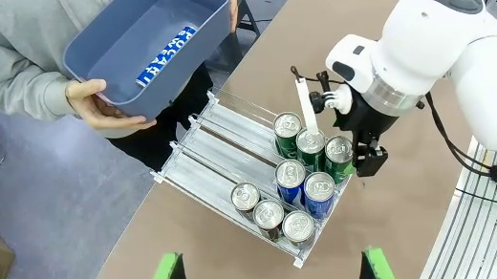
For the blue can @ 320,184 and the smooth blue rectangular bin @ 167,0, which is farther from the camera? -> The smooth blue rectangular bin
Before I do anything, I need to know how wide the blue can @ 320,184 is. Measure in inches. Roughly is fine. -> About 2 in
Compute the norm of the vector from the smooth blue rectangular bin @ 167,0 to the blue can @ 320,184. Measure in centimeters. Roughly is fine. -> About 49 cm
